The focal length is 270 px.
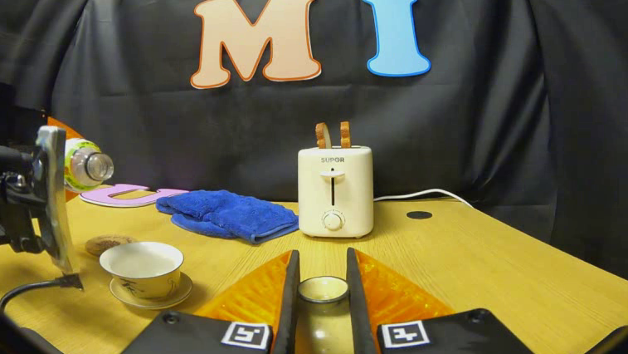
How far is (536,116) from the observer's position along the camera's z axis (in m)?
0.52

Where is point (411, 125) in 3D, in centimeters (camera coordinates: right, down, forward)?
(24.7, -14.4, 63.1)

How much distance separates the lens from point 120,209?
1.853 feet

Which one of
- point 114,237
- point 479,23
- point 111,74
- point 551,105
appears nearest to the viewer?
point 114,237

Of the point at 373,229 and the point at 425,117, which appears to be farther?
the point at 425,117

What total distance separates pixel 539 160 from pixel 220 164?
0.92 metres

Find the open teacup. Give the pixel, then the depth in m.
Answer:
(141, 266), 0.228 m

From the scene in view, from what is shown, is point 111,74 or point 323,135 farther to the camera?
point 111,74

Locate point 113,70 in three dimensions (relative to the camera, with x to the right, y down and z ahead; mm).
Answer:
(-796, -424, 741)

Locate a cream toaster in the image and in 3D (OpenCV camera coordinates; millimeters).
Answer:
(334, 191), at (34, 28, 436)

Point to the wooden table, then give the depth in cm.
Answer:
(499, 282), 24.2 cm

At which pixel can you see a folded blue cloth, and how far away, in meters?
(229, 213), 0.493 meters

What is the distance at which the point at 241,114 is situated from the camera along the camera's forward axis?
0.71 m

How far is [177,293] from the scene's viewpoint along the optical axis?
0.755 feet

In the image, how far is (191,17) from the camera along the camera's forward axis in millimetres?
645

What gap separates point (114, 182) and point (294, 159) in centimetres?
74.6

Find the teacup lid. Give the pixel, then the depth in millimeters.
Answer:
(323, 322), 108 millimeters

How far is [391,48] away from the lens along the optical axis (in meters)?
0.59

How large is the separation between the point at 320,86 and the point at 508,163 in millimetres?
570

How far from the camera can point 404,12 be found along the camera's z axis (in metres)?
0.56

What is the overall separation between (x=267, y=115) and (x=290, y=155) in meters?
0.14

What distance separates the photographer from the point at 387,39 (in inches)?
23.25
